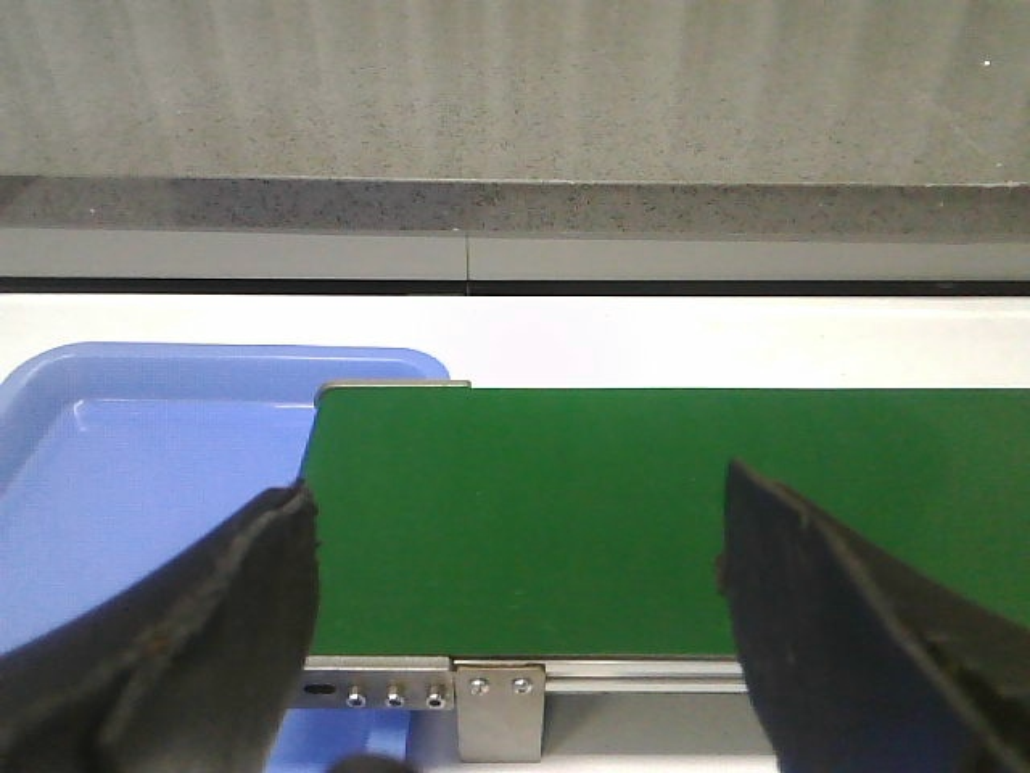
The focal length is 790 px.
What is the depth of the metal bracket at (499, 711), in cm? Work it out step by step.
Real size ≈ 3.3 cm
Endpoints: (457, 711), (543, 711)
Size in pixels = 543 - 457 = 86 px
Distance = focal length · real size / size in pixels = 790 · 3.3 / 86 = 30.3 cm
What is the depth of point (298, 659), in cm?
10.5
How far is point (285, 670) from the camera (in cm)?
10.1
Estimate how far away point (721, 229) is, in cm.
56.0
